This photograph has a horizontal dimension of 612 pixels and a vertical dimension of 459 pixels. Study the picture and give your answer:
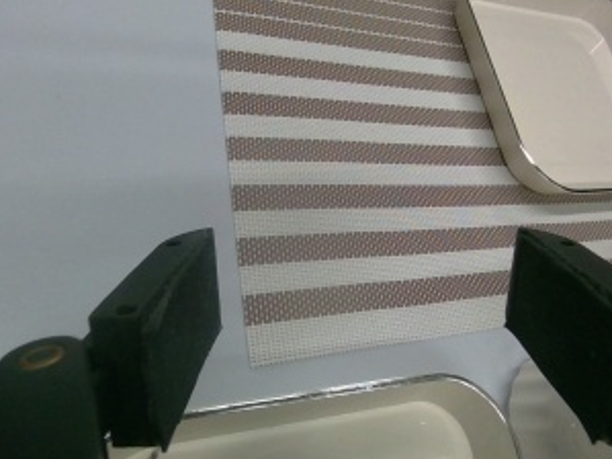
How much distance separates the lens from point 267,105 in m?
0.200

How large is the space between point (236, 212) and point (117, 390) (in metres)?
0.115

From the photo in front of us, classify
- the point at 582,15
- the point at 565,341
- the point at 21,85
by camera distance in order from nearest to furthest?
the point at 565,341
the point at 21,85
the point at 582,15

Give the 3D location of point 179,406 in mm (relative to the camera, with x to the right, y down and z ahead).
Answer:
(-22, 30, 77)

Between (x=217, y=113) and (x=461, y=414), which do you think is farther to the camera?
(x=217, y=113)

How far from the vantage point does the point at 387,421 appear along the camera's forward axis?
0.535 feet

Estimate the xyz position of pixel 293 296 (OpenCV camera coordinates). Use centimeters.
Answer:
(-0.5, 2.6, 17.3)

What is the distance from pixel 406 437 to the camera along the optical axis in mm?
163

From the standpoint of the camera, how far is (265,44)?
21.2cm

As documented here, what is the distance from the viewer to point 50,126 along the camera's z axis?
16.6 cm

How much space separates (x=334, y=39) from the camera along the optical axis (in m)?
0.228

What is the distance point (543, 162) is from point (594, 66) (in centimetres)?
11.3

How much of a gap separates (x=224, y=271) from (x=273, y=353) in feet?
0.116

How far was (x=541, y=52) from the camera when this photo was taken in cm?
28.3

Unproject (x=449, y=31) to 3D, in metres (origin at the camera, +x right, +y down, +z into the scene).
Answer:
(0.086, -0.118, 0.261)

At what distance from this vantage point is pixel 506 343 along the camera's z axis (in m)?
0.196

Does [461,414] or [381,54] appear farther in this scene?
[381,54]

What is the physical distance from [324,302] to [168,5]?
0.150 metres

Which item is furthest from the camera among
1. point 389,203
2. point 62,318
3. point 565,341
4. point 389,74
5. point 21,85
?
point 389,74

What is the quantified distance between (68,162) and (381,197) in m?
0.127

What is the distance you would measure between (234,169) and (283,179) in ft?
0.069

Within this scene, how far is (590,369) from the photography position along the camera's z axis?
0.246 ft

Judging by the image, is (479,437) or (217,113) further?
(217,113)
